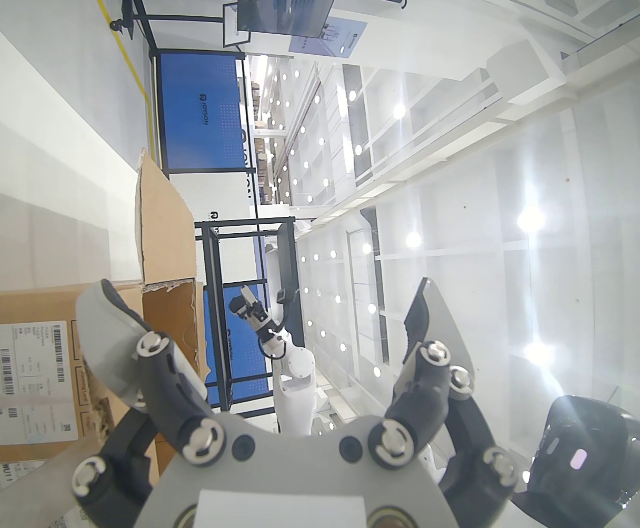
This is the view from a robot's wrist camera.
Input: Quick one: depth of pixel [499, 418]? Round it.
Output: 263cm
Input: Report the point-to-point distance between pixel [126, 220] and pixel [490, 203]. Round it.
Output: 319cm
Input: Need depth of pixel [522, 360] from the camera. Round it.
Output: 242cm
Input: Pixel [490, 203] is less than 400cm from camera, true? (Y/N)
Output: Y
